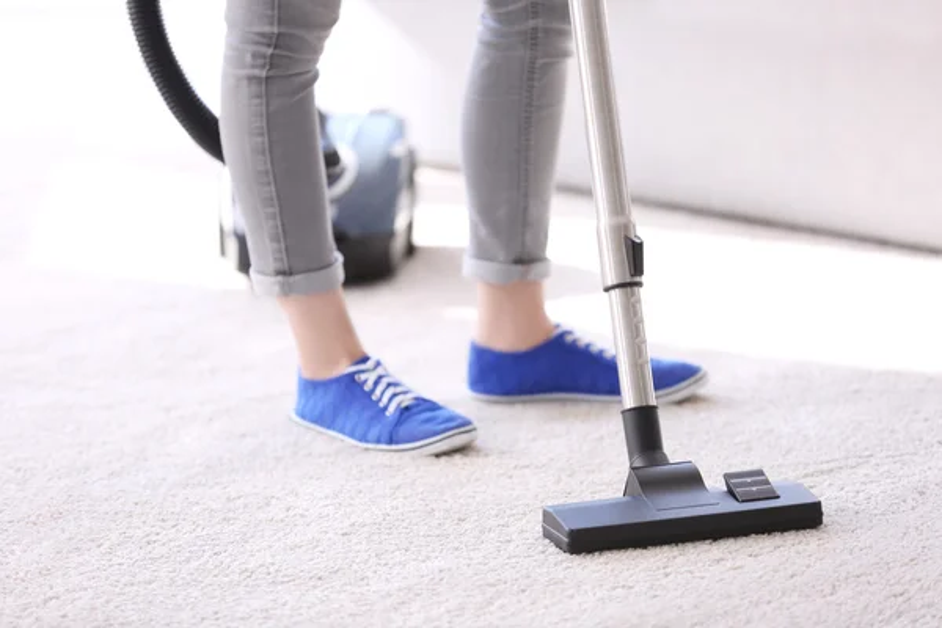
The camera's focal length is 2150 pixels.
| the vacuum nozzle brush z distance from camera | 1.99 m |
| distance between the white shoe sole at pixel [606, 399] and the rolled-up jean cuff at pixel [300, 281] | 0.39 m |
| the white shoe sole at pixel [606, 399] estimated length | 0.26 m |
| est. length of the blue sneaker at pixel [569, 372] | 0.26 m |
| Euclidean the blue sneaker at pixel [569, 372]–the vacuum nozzle brush at pixel [682, 512] | 0.45 m |
| the vacuum nozzle brush major axis length | 0.25 m |
